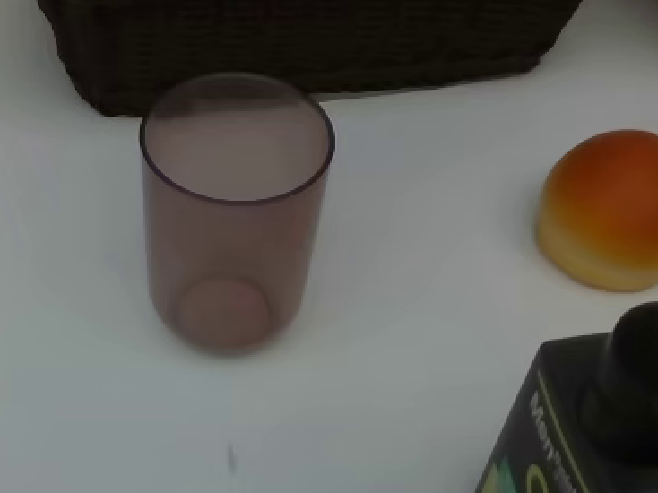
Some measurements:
1. The cup, length end to end?
It's 10.7 cm long.
2. Depth reading at the dark brown basket?
That's 47.9 cm.
3. Tell me: the cup or the pump bottle, which is nearer the camera?
The pump bottle is closer to the camera.
4. Edge to edge, how wide is the cup?
Close to 6.2 cm.
